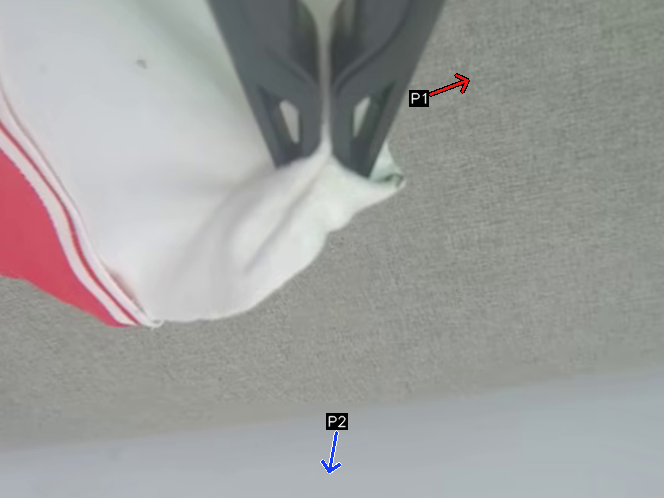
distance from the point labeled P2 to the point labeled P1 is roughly 0.391 meters
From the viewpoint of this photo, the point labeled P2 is 0.507 meters away.
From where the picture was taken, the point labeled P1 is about 0.213 meters away.
